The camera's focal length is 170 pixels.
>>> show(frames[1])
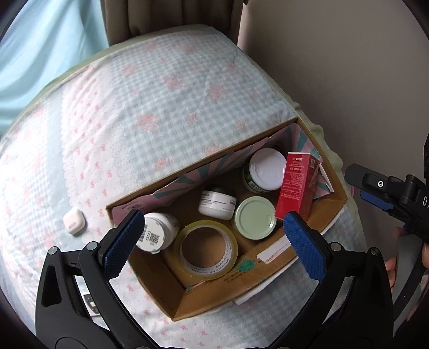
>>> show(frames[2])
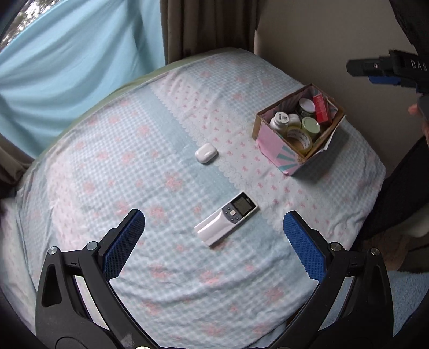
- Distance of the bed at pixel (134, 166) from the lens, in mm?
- 446 millimetres.
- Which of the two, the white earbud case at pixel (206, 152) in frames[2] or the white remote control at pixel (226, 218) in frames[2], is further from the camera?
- The white earbud case.
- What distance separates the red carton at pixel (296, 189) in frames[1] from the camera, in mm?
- 218 millimetres.
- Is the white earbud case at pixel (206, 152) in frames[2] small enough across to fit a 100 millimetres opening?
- Yes.
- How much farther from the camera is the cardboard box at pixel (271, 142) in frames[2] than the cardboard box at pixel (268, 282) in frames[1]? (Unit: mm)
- 250 millimetres.
